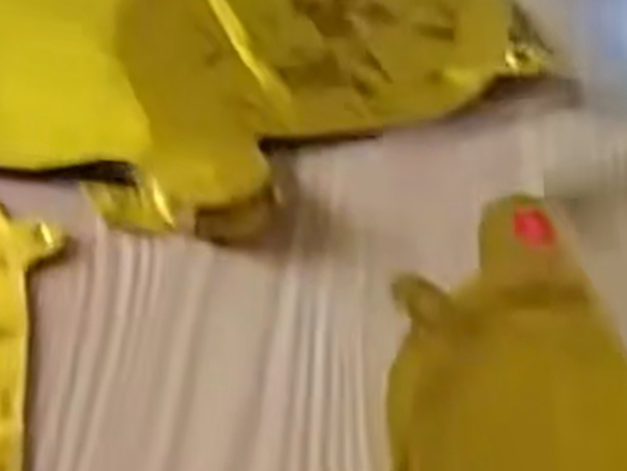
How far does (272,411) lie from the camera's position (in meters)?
0.396

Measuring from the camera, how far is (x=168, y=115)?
45.6cm

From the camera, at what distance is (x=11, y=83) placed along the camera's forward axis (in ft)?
1.523

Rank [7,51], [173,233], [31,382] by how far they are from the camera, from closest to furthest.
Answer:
1. [31,382]
2. [173,233]
3. [7,51]

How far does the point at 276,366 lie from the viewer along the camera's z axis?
40.6 centimetres

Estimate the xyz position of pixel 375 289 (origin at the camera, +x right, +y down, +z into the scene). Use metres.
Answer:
(0.021, 0.018, 0.425)

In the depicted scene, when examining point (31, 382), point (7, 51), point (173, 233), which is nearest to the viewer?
point (31, 382)

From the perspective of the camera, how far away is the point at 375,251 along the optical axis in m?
0.438

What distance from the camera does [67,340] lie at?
401mm

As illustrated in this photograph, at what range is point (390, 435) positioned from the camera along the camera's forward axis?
0.389 m

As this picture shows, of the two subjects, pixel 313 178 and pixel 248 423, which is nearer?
pixel 248 423

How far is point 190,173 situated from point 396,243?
0.253 ft

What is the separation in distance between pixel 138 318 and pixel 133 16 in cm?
14.4

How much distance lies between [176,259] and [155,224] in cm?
1.5

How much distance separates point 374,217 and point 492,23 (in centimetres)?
11.0

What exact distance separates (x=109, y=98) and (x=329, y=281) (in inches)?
4.42

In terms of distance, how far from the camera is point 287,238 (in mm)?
436

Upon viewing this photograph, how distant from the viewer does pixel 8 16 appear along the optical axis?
1.611ft

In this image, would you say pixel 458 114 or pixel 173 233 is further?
pixel 458 114

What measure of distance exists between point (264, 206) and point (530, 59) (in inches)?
4.94

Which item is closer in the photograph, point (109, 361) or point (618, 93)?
point (109, 361)

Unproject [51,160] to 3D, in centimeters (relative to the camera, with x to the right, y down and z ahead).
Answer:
(-9.5, -2.7, 44.1)

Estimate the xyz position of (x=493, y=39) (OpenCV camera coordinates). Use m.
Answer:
(0.073, -0.079, 0.500)
